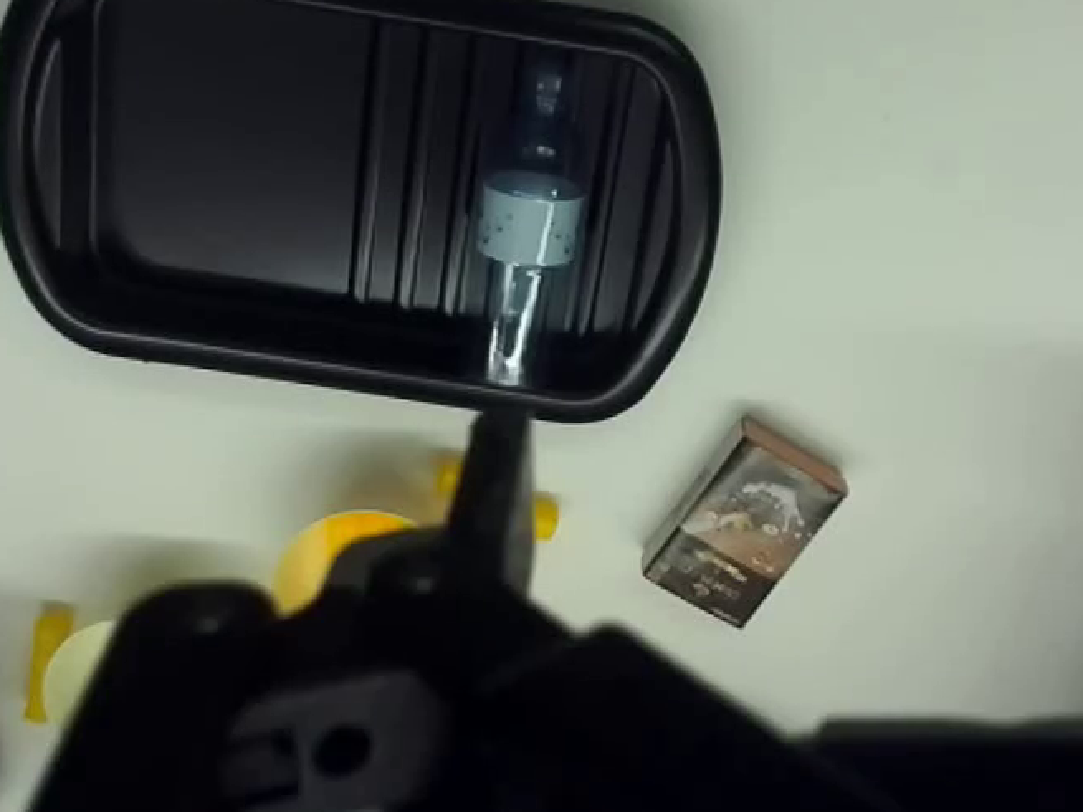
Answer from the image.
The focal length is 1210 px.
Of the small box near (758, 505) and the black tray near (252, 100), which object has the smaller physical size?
The small box
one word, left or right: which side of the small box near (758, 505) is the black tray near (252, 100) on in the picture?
Left
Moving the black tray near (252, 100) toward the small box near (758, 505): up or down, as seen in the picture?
Down
